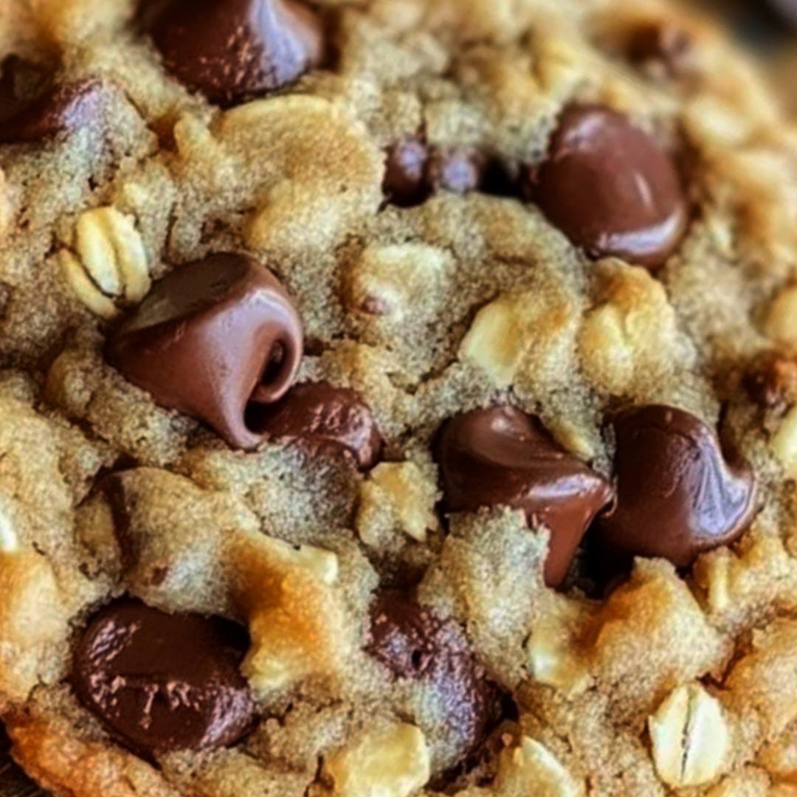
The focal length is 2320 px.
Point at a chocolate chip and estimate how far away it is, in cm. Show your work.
Location: (213, 342)
Edge pixels: (108, 347), (301, 339)
Apparent size = √((301 − 108)² + (347 − 339)²) = 193 px
Physical size ≈ 1.0 cm
Distance = focal length × physical size ÷ apparent size = 2320 × 1.0 ÷ 193 = 12.0 cm
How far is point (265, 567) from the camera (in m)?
0.12
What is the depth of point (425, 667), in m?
0.12
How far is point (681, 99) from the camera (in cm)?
15.1
